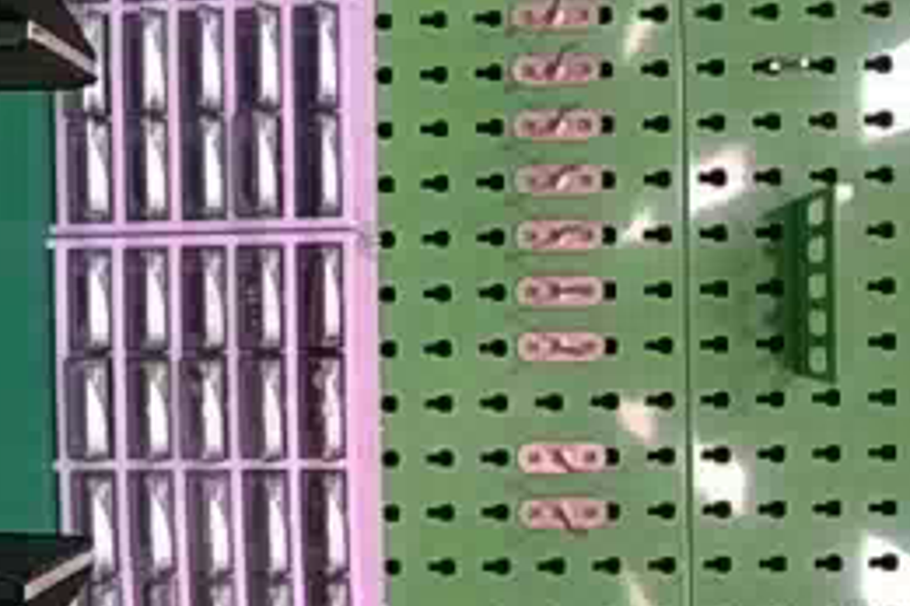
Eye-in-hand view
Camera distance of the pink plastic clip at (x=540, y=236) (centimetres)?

67.9 cm.

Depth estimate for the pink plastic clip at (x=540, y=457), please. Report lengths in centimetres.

68.0 cm.

